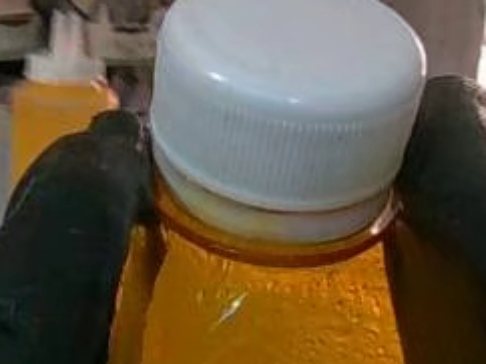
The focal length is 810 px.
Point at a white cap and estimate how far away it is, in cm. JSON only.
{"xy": [290, 75], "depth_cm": 7.4}
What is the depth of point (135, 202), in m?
0.08
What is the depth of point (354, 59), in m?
0.08
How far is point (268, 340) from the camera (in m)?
0.09
